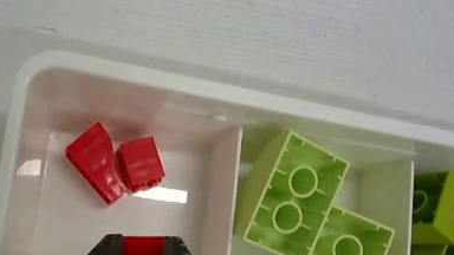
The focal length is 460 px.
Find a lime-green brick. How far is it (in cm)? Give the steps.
Position in the image: (442, 194)
Edges: (441, 172), (441, 243)
Size in pixels = 243 - 172 = 71 px
Real size ≈ 3.5 cm
Depth = focal length · real size / size in pixels = 460 · 3.5 / 71 = 22.7 cm
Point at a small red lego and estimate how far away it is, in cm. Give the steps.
Position in the image: (140, 164)
Edges: (133, 141), (146, 186)
Size in pixels = √((146 - 133)² + (186 - 141)²) = 47 px
Real size ≈ 2.1 cm
Depth = focal length · real size / size in pixels = 460 · 2.1 / 47 = 20.6 cm
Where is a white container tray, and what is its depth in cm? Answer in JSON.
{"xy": [49, 221], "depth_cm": 21.0}
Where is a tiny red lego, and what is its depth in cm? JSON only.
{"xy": [143, 250], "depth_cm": 14.3}
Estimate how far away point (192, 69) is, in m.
0.238
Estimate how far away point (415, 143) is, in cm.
19.5
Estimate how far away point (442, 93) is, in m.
0.273
